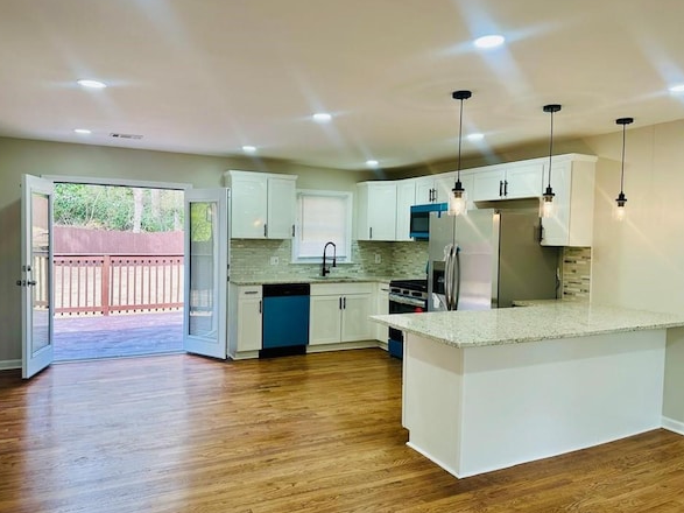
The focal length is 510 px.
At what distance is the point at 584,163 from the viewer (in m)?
4.37

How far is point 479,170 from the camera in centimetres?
527

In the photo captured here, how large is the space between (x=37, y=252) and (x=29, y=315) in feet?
2.31

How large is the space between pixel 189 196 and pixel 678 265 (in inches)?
191

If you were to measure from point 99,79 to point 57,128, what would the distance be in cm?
188

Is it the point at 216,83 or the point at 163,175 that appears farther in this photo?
the point at 163,175

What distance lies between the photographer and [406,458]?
10.8 ft

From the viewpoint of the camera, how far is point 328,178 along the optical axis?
6879 millimetres

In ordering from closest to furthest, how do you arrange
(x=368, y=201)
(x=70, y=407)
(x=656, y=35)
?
(x=656, y=35), (x=70, y=407), (x=368, y=201)

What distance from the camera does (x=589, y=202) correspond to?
4434 millimetres

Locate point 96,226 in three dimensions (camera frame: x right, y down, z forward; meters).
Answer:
(-4.70, -0.57, 9.74)

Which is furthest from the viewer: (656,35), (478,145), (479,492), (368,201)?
(368,201)

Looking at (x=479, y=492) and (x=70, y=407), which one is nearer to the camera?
(x=479, y=492)

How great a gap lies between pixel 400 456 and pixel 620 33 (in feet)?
8.71

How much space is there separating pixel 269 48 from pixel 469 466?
2.61 meters

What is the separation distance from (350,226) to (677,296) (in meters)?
4.08

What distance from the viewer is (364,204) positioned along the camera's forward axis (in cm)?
693

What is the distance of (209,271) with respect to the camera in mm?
6031

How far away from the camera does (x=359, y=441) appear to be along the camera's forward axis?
3555mm

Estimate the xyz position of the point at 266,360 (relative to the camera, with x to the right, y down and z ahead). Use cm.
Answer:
(-87, 120, 586)

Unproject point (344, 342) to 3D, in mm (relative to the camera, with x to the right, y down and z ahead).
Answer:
(29, 1079, 6448)

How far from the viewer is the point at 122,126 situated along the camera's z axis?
4498mm

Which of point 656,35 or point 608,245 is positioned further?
point 608,245
